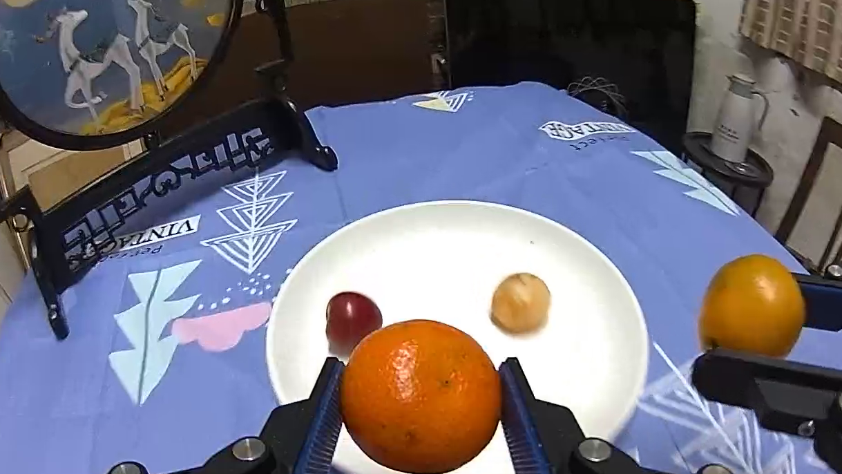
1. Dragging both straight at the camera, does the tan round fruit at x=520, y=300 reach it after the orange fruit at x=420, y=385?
yes
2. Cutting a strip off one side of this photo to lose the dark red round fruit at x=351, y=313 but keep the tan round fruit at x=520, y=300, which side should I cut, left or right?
left
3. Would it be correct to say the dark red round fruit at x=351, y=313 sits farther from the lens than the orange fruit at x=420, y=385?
yes
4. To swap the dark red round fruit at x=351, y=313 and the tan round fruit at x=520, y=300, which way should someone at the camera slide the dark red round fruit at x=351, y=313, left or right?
right
